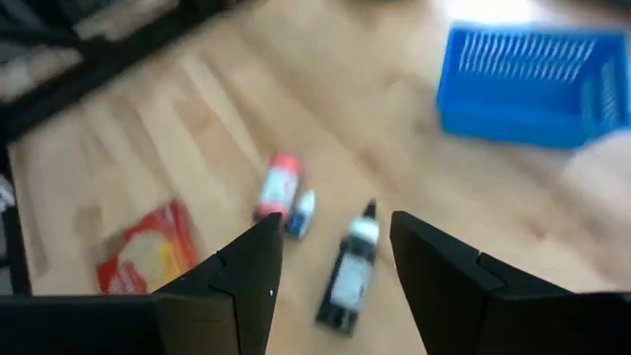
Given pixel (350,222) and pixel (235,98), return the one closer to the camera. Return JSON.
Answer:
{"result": "pixel (350,222)"}
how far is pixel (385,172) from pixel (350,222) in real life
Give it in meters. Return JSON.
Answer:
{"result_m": 0.067}
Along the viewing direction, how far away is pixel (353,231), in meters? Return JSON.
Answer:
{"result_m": 0.293}
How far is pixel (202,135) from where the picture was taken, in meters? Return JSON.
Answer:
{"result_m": 0.410}
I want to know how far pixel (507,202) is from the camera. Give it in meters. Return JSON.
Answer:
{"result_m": 0.303}
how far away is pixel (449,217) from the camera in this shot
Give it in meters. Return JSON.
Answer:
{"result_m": 0.306}
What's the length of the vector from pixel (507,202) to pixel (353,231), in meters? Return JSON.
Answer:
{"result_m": 0.150}
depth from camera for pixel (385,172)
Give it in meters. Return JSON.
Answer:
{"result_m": 0.340}
